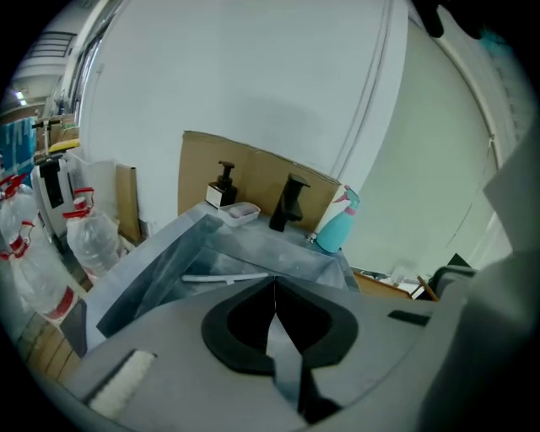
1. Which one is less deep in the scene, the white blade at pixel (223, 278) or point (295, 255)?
The white blade at pixel (223, 278), it seems.
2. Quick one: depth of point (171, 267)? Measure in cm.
Maybe 22.4 centimeters.
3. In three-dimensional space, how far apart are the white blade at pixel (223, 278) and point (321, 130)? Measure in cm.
Around 53.5 centimeters.
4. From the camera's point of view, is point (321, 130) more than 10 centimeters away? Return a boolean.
true
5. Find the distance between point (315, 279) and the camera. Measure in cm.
About 40.0 centimeters from the camera.
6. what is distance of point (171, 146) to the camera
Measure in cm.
I'd say 40.7 centimeters.
